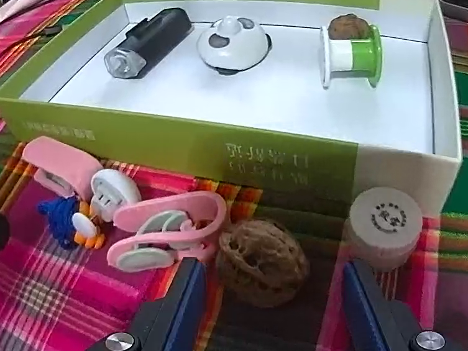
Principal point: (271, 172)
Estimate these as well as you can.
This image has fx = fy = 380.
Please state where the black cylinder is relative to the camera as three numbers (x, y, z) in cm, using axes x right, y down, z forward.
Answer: (-7.6, -7.6, 22.5)
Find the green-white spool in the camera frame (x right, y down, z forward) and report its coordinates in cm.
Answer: (4.2, -5.9, 18.8)
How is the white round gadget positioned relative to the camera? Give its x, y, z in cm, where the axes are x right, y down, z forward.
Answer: (-2.1, -7.4, 21.4)
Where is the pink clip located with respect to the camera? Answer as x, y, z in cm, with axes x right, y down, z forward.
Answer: (-9.6, -0.3, 15.5)
